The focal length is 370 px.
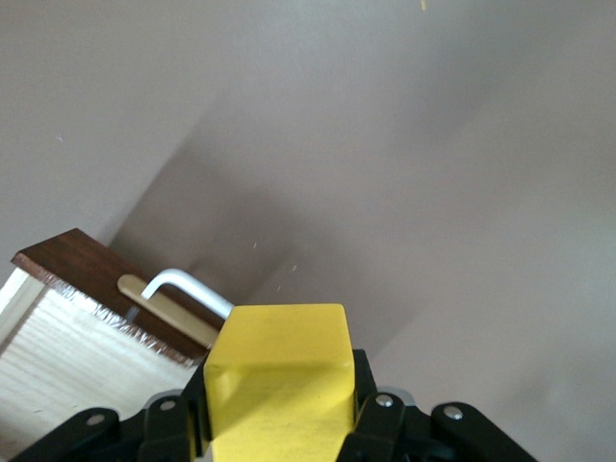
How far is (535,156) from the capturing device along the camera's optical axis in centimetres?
43.1

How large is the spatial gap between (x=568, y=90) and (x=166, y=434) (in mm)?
501

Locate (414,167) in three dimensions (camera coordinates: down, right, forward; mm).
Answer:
(-74, 119, 426)

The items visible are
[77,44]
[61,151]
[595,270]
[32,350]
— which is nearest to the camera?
[32,350]

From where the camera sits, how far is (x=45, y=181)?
0.40m

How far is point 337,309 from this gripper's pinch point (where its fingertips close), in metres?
0.03

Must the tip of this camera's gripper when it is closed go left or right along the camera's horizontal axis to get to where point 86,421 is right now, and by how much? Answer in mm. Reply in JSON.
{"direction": "left", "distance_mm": 52}

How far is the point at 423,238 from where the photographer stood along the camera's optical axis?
45.1 cm

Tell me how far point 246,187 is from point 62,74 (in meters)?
0.22

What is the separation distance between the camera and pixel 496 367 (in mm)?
510

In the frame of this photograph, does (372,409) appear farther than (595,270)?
No

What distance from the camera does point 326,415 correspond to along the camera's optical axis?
0.13m

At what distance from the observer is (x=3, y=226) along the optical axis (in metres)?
0.41

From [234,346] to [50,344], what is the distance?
11.29 inches

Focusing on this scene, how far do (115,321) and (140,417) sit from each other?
166mm

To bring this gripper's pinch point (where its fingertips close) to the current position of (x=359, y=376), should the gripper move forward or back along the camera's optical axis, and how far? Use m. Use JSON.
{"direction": "back", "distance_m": 0.031}

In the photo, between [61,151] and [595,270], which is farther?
[595,270]

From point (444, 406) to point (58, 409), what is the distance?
0.38 m

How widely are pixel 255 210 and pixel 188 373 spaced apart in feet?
0.61

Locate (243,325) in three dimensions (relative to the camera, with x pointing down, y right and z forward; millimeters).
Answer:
(38, -27, 153)

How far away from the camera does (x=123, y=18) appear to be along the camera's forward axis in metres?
0.37

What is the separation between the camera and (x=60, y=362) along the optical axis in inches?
13.15

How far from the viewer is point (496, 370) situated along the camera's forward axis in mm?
512

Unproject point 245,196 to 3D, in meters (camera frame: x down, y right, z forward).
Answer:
(-0.040, -0.073, 0.423)

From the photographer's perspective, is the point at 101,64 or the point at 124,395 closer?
the point at 124,395

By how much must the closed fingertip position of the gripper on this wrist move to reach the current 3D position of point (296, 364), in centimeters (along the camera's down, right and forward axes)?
(-1.6, 0.6, -4.0)

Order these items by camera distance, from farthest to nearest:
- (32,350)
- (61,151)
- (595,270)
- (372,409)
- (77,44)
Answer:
(595,270) → (61,151) → (77,44) → (32,350) → (372,409)
